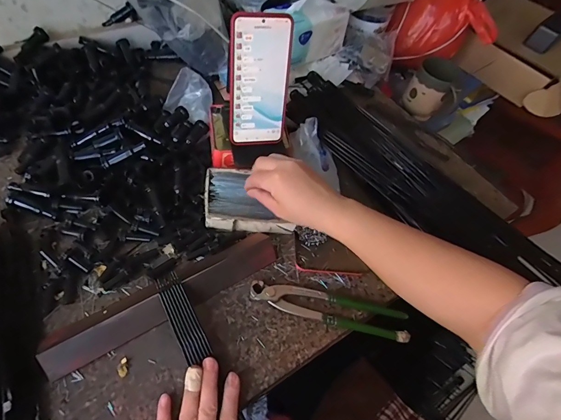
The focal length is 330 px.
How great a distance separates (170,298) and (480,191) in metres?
0.542

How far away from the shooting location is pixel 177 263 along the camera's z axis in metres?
0.419

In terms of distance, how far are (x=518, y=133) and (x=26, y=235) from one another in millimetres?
1401

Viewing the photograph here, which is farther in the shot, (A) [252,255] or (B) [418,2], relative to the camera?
(B) [418,2]

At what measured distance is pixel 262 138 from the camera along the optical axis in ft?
1.566

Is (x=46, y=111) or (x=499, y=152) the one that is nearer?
(x=46, y=111)

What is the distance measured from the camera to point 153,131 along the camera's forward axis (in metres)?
0.486

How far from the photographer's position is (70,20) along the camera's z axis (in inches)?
21.40

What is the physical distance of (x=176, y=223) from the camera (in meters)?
0.430

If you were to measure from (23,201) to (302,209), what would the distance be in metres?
0.360

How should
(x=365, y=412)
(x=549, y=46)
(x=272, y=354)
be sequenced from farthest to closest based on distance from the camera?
(x=549, y=46) → (x=365, y=412) → (x=272, y=354)

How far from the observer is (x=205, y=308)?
1.310 ft

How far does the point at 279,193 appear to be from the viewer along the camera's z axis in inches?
14.61

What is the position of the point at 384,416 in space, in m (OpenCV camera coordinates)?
(0.151, 0.309, 0.521)

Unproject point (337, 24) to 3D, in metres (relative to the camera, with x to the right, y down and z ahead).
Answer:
(0.104, -0.358, 0.650)

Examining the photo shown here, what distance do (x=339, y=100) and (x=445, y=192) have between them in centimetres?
23.8

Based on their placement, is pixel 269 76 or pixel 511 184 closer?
pixel 269 76

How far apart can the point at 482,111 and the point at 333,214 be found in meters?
1.017

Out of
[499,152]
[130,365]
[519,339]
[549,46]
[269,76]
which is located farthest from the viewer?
[499,152]

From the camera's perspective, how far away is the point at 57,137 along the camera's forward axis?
46.1 cm

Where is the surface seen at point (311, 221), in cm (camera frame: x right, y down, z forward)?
(3.2, 1.3, 37.6)

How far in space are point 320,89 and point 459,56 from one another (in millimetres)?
504

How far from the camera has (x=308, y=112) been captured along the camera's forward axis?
639 millimetres
